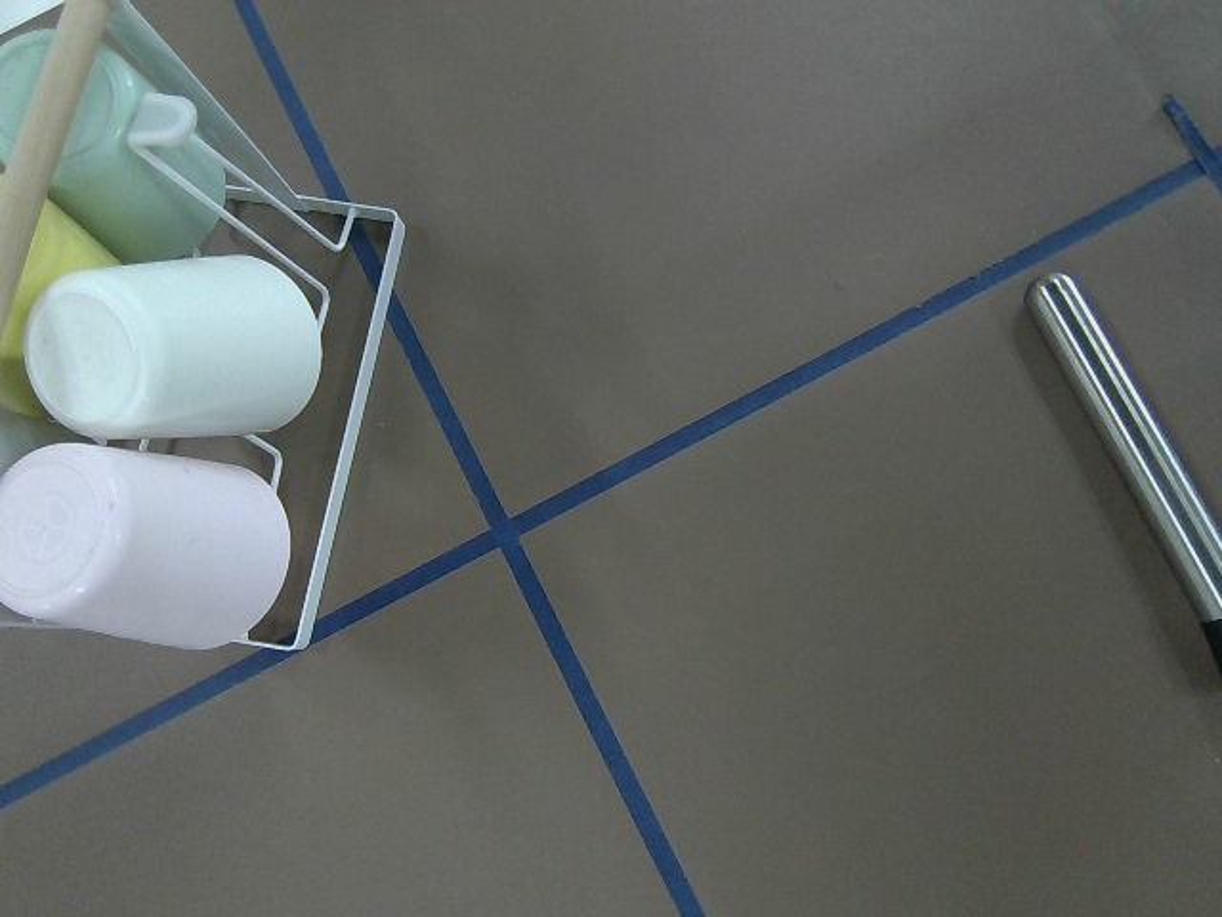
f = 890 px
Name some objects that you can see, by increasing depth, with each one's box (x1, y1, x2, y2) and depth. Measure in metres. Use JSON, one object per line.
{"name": "white mug", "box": [0, 443, 290, 650], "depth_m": 0.306}
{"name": "wooden stick", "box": [0, 0, 113, 327], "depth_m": 0.306}
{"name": "white mug", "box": [25, 256, 321, 439], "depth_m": 0.322}
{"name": "yellow mug", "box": [0, 201, 118, 416], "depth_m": 0.325}
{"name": "light green mug", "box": [0, 31, 225, 262], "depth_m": 0.335}
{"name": "silver metal rod", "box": [1027, 273, 1222, 667], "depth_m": 0.406}
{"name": "white wire dish rack", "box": [105, 0, 405, 651], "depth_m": 0.451}

